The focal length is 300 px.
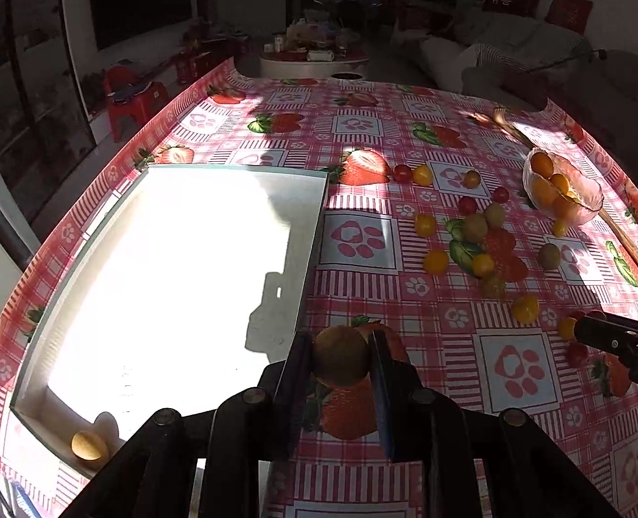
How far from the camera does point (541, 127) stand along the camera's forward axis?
1.614 feet

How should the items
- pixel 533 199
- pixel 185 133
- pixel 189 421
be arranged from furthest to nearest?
pixel 185 133
pixel 533 199
pixel 189 421

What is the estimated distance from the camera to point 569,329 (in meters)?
0.18

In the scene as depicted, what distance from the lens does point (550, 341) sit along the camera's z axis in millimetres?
188

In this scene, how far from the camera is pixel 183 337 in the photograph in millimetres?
196

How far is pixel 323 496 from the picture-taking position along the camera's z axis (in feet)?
0.43

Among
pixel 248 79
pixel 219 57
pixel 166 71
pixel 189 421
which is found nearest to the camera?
pixel 189 421

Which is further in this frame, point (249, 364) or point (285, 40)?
point (285, 40)

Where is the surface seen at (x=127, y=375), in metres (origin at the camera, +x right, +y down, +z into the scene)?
(-0.140, 0.083, 0.172)

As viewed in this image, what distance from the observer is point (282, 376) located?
9.0 cm

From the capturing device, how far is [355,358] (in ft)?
0.35

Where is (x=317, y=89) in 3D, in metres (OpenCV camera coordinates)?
(-0.008, -0.342, 0.535)

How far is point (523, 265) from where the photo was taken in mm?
242

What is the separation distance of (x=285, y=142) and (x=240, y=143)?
64mm

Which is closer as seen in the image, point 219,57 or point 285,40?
point 285,40

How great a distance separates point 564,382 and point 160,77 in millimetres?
3203

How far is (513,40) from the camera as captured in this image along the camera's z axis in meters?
1.47

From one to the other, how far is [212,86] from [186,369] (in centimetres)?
52.0

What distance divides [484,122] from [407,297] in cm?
46.1

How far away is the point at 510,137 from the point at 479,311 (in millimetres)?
418

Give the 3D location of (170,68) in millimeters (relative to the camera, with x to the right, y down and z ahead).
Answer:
(-1510, -1876, 2258)

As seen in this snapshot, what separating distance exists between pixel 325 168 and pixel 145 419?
1.008ft

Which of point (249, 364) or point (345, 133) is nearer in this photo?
point (249, 364)
